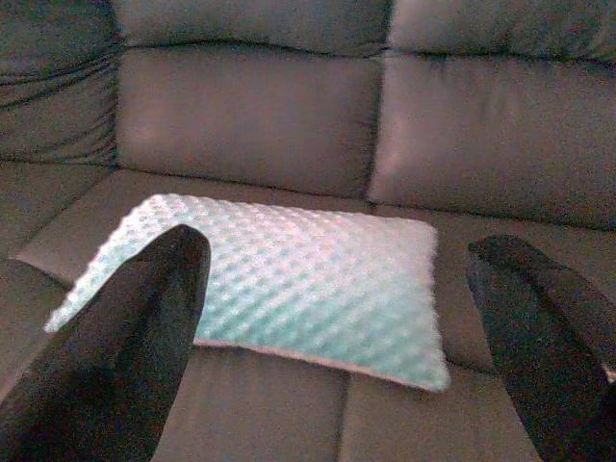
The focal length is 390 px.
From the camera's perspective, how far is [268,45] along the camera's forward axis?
2.277 ft

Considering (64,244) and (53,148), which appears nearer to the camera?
(64,244)

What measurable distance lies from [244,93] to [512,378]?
692 millimetres

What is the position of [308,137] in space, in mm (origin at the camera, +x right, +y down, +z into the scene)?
(1, -161, 697)

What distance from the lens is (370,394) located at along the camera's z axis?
0.404 meters

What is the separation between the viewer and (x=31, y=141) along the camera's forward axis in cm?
79.4

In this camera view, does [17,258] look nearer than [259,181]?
Yes

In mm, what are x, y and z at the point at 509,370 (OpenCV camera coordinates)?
(43, 31, 83)

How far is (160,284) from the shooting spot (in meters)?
0.070

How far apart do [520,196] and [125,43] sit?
0.791 metres

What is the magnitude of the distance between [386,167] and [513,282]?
24.88 inches

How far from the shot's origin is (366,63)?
676mm

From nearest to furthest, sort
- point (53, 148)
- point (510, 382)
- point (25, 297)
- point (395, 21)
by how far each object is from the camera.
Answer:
1. point (510, 382)
2. point (25, 297)
3. point (395, 21)
4. point (53, 148)

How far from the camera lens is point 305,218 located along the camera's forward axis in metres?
0.494

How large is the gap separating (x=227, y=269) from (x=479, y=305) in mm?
364

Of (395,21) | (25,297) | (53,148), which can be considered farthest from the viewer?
(53,148)

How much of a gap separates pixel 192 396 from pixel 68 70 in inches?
27.88

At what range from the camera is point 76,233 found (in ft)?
2.068

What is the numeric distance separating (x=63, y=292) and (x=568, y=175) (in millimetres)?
785

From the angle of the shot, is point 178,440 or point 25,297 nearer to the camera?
point 178,440

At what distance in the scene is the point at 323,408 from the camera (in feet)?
1.304

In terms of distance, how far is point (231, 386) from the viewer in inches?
16.22

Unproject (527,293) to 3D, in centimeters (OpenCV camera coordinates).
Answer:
(4.3, 1.3, 7.5)
